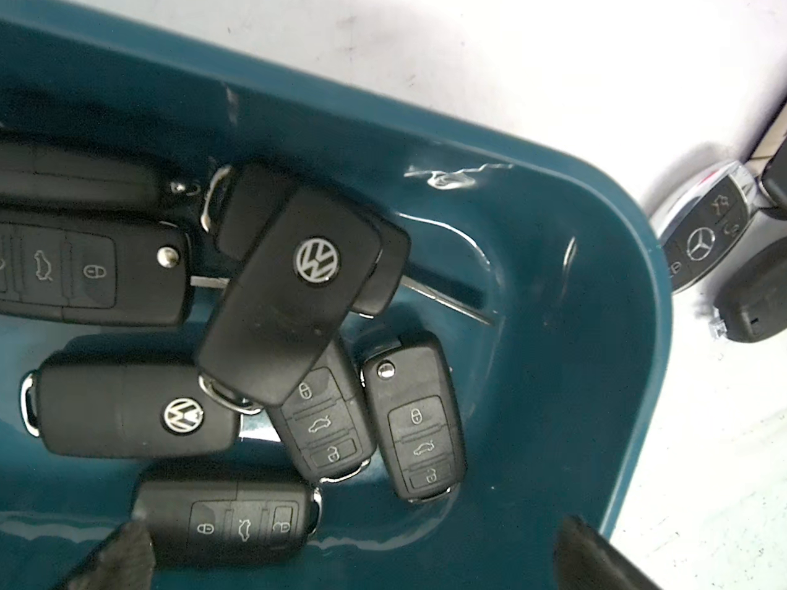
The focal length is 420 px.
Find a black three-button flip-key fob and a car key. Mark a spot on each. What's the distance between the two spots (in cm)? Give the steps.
Black three-button flip-key fob: pixel (103, 409), depth ~ 12.8 cm
Car key: pixel (404, 375), depth ~ 14.9 cm
Offset across the image ~ 9.6 cm
Depth offset = 14.9 - 12.8 = 2.1 cm
Straight-line distance = sqrt(offset across the image**2 + depth offset**2) = sqrt(9.6**2 + 2.1**2) = 9.8 cm
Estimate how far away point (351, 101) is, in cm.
7.8
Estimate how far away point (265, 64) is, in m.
0.074
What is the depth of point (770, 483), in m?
0.231
